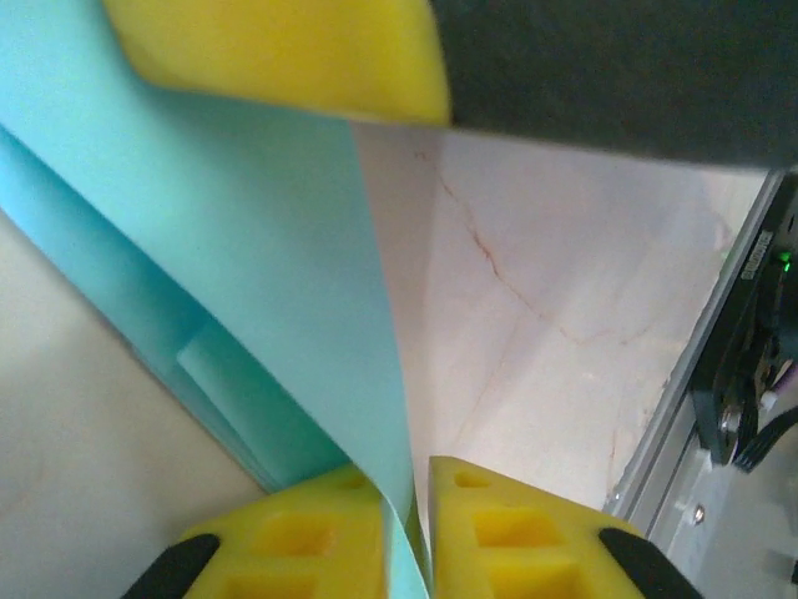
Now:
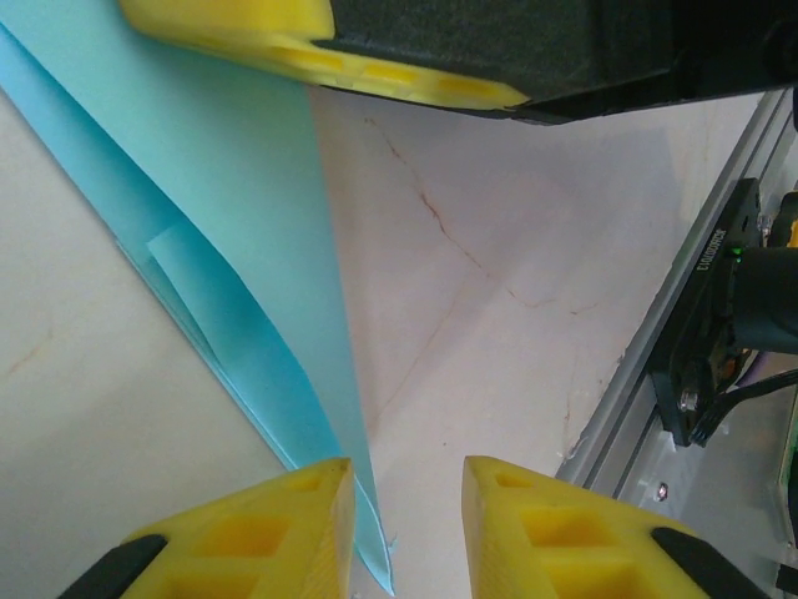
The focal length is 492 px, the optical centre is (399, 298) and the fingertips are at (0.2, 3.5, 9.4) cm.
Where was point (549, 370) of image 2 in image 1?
[597, 407]
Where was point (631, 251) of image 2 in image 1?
[679, 268]
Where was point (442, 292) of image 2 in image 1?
[494, 340]
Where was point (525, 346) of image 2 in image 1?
[575, 385]
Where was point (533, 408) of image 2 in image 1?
[580, 450]
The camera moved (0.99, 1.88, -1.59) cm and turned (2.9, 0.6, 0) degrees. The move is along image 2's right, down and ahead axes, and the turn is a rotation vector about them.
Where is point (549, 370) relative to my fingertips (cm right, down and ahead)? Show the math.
In image 1: (597, 407)
Lens distortion: small
Corrected for the turn = (597, 407) rotated by (-2.9, -0.6, 0) degrees = (593, 433)
Parallax in y = 433 − 370 = 63 px
Pixels from centre = 433 − 298 = 135 px
Depth = (focal length × move down − pixels from centre × move ahead) / parallax = (492 × 1.88 − 135 × (-1.59)) / 63 = (924.96 − (-214.65)) / 63 = 1139.61 / 63 = 18.1 cm
Right of the camera = (x − centre x) × depth / focal length = (549 − 399) × 18.1 / 492 = 5.5 cm
Down from the camera = (y − centre y) × depth / focal length = (370 − 298) × 18.1 / 492 = 2.6 cm
Offset = (right, down, depth) − fingertips = (5.5, 2.6, 18.1) − (0.2, 3.5, 9.4) = (5.3, -0.9, 8.7) cm
Would closing now pinch that exact spot? no
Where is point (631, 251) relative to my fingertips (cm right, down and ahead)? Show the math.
In image 1: (679, 268)
Lens distortion: small
Corrected for the turn = (679, 268) rotated by (-2.9, -0.6, 0) degrees = (672, 293)
Parallax in y = 293 − 251 = 42 px
Pixels from centre = 293 − 298 = -5 px
Depth = (focal length × move down − pixels from centre × move ahead) / parallax = (492 × 1.88 − (-5) × (-1.59)) / 42 = (924.96 − 7.95) / 42 = 917.01 / 42 = 21.8 cm
Right of the camera = (x − centre x) × depth / focal length = (631 − 399) × 21.8 / 492 = 10.3 cm
Down from the camera = (y − centre y) × depth / focal length = (251 − 298) × 21.8 / 492 = -2.1 cm
Offset = (right, down, depth) − fingertips = (10.3, -2.1, 21.8) − (0.2, 3.5, 9.4) = (10.1, -5.6, 12.4) cm
Would closing now pinch that exact spot? no
